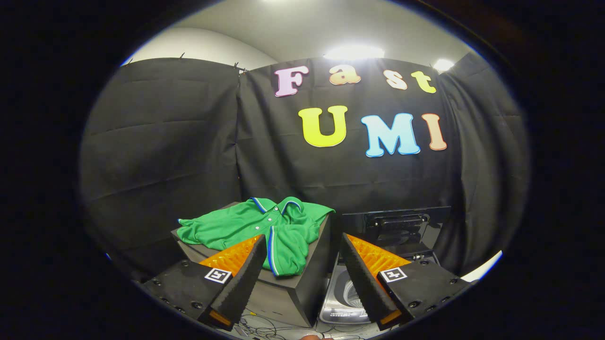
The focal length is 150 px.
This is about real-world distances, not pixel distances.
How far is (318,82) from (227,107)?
699 millimetres

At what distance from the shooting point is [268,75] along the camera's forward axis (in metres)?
0.937

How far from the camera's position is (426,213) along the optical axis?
325 millimetres

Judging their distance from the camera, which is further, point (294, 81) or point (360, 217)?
point (294, 81)

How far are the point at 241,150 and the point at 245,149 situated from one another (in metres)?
0.033

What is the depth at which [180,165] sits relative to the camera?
604mm

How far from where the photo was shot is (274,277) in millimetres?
171

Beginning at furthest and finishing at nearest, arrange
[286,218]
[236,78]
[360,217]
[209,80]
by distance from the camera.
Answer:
[236,78] > [209,80] > [360,217] > [286,218]

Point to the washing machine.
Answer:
[342,300]

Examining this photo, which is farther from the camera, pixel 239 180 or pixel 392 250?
pixel 239 180

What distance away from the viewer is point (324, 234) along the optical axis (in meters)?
0.341

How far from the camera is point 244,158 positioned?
0.974 metres

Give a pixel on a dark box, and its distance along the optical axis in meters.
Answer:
(302,278), 0.179 meters

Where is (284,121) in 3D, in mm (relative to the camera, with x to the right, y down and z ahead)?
(-152, -401, 966)

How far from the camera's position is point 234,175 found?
94.7 centimetres

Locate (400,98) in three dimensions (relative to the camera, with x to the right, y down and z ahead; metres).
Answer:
(0.673, -0.617, 0.801)

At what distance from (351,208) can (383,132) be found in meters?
0.598

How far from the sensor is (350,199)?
928mm

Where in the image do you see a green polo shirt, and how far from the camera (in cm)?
(262, 229), 30.3 cm

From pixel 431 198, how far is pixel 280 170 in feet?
3.661
